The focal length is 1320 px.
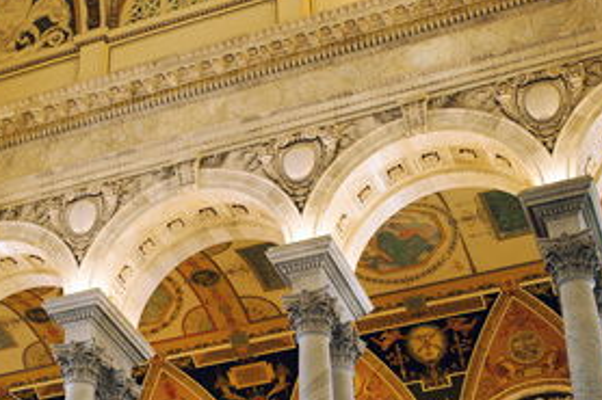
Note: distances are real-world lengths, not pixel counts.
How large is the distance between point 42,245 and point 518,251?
23.4 ft

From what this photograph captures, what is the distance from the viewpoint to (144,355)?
652 inches

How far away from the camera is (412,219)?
18.9 m

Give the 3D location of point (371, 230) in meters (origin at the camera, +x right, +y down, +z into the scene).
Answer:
(0.84, 0.37, 16.15)

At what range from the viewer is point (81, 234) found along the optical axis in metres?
16.4

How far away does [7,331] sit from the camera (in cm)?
2088

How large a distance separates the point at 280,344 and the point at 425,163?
5.89 m

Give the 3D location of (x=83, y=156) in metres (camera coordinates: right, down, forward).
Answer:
(-2.81, -0.56, 16.96)

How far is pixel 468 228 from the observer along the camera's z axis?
62.8 ft

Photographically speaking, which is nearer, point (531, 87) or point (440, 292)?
point (531, 87)

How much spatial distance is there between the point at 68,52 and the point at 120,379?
508 cm

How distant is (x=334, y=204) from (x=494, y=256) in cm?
497

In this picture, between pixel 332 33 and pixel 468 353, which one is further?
pixel 468 353

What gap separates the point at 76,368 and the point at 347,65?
492 cm

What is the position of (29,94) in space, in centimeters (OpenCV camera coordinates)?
(-378, -148, 1830)

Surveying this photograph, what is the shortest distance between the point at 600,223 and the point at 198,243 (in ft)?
16.9

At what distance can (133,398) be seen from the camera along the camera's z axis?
52.3ft

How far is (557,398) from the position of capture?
19987 millimetres

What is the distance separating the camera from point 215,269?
64.8 ft

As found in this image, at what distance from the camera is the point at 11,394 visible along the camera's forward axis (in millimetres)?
21878
